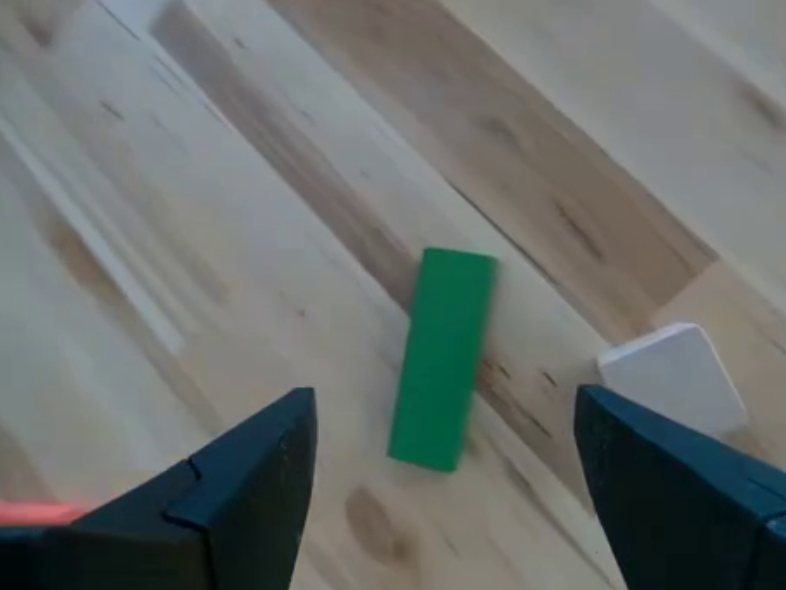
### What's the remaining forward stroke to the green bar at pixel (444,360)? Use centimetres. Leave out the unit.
8

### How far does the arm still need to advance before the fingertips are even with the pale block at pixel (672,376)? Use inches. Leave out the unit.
2

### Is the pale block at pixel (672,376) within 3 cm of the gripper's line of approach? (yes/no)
no

